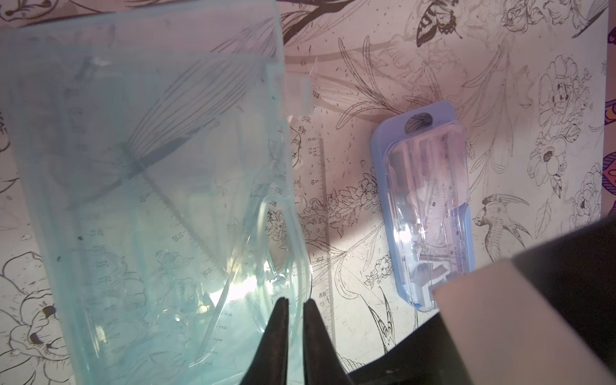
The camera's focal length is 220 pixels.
### Looking at this photo, what's the depth of pixel [532, 190]?
32.1 centimetres

### Is the camera closer to pixel [307, 75] than to pixel [111, 178]? Write 1 for yes and 0 for no.
0

### Depth of pixel [390, 140] from the viewer?
20.6 centimetres

### Find the depth of pixel [143, 293].
16.1 centimetres

### What is the distance between the camera and pixel [100, 355]?
15.7 centimetres

### What's the depth of pixel [144, 129] in this frame?
15.0 centimetres

### Please determine how far apart pixel [144, 129] and pixel [532, 190] are.
48.8 centimetres

